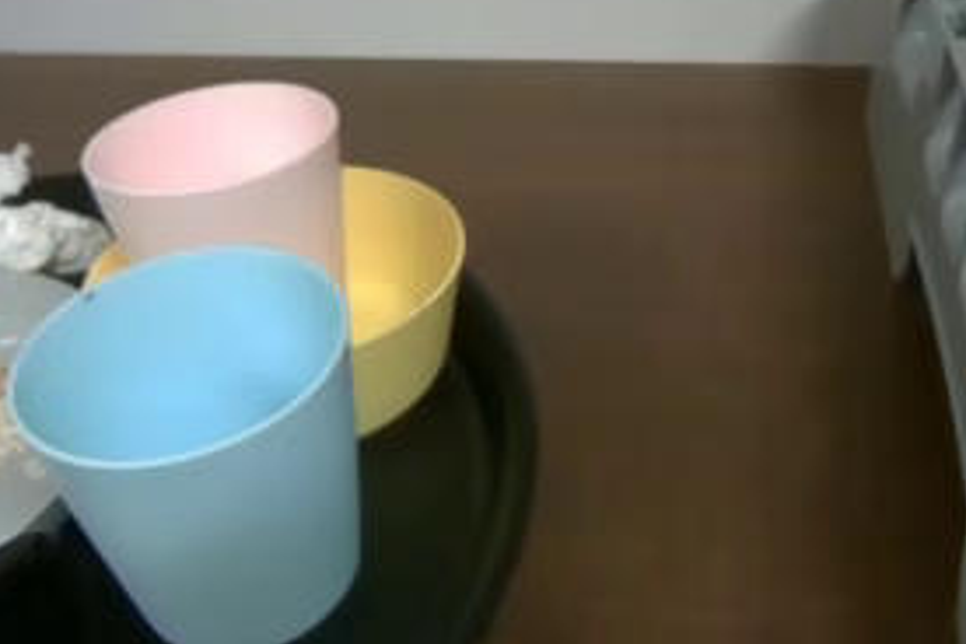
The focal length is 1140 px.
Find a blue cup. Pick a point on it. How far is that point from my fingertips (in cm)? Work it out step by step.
Where the fingertips would meet: at (621, 598), depth ≈ 9.5 cm
Blue cup: at (180, 376), depth ≈ 30.3 cm
Forward = object depth - fingertip depth = 30.3 - 9.5 = 20.8 cm
Right of the fingertips ≈ -11.8 cm
Down from the fingertips ≈ 1.7 cm
Total distance = sqrt(forward^2 + right^2 + down^2) = sqrt(20.8^2 + (-11.8)^2 + 1.7^2) = 24.0 cm
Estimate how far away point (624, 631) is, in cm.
29.8
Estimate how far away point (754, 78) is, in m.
0.61
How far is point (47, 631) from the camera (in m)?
0.09
